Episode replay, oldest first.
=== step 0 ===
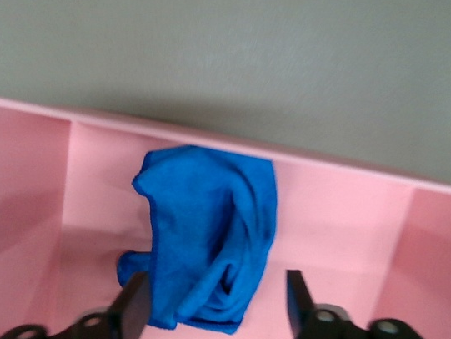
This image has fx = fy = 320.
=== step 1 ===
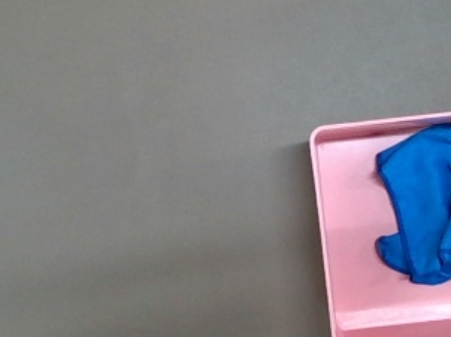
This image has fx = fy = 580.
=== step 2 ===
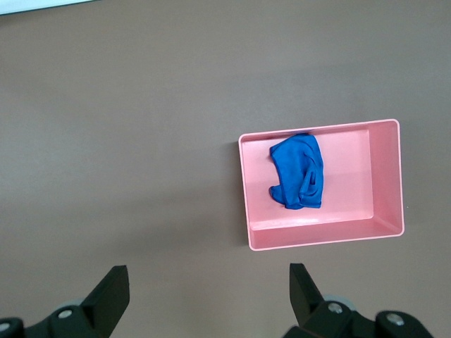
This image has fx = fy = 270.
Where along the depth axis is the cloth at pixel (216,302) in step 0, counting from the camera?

It's 26.0 cm away.

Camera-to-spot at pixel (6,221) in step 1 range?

67.8 cm from the camera.

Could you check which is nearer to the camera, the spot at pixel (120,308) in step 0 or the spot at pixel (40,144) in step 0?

The closer one is the spot at pixel (120,308) in step 0.

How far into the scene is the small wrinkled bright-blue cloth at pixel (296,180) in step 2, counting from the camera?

Roughly 62.2 cm.

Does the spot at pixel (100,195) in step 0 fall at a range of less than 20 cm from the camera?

No

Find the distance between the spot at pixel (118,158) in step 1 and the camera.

66.1 cm.

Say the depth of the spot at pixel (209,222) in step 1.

65.2 cm, roughly.

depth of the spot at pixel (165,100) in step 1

The camera is 65.3 cm from the spot at pixel (165,100) in step 1.

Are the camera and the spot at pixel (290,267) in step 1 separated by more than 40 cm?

Yes

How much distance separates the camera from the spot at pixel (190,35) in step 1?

The depth is 64.8 cm.

